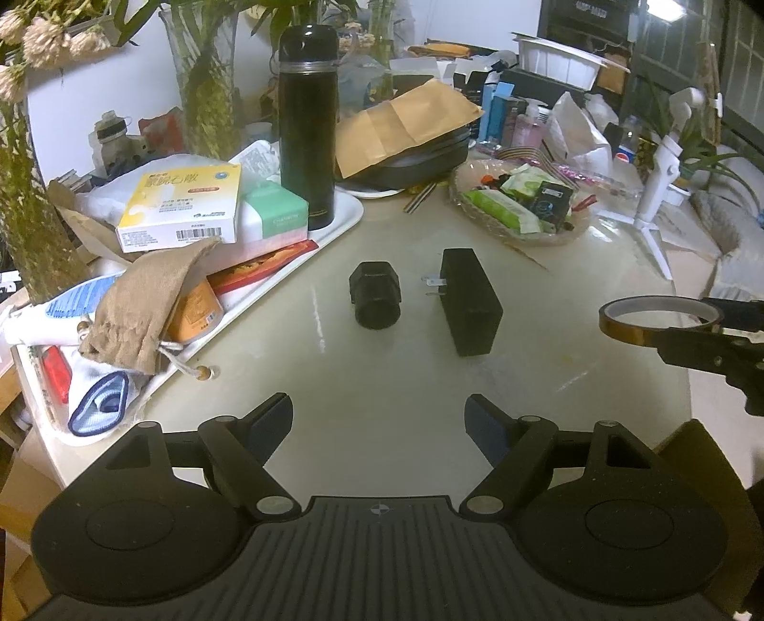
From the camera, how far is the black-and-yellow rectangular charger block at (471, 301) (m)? Roughly 0.264 meters
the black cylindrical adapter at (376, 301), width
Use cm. Roughly 4.2 centimeters
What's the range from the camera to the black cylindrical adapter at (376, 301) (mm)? Roughly 288 millimeters
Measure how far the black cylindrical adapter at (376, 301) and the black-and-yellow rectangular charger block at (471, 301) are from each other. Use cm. Roughly 7.6 centimeters
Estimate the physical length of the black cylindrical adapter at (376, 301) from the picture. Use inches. Roughly 2.4 inches
